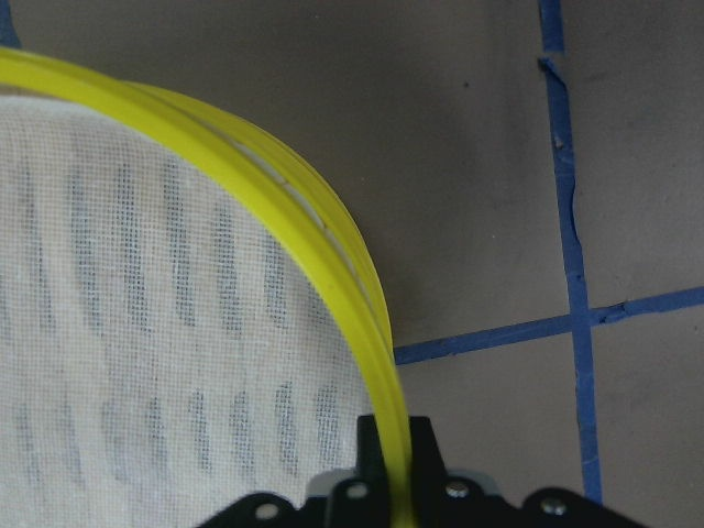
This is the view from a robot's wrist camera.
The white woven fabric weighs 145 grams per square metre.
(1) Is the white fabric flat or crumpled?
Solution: Mostly flat
(2) Determine the distance from the point at (x=134, y=250) to the point at (x=477, y=113). Use mm. Tell me briefly.
Solution: That's roughly 166 millimetres.
(3) Does the camera see the point at (x=161, y=429) at a greater distance than the point at (x=477, y=113)? Return a boolean.
Solution: False
(4) Which is at a greater distance from the camera, the point at (x=635, y=332) or the point at (x=146, y=506)? Tell me briefly.
Solution: The point at (x=635, y=332) is further.
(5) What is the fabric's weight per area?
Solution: 145 grams per square metre
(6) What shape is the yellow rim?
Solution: Curved, like part of a circle
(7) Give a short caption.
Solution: A black gripper at a yellow-rimmed round item with white woven fabric, on a grey-brown surface marked with blue tape.
(8) Tell me the distance from the camera to the point seen at (x=318, y=243). Use mm. Tell me briefly.
Solution: Roughly 119 millimetres.
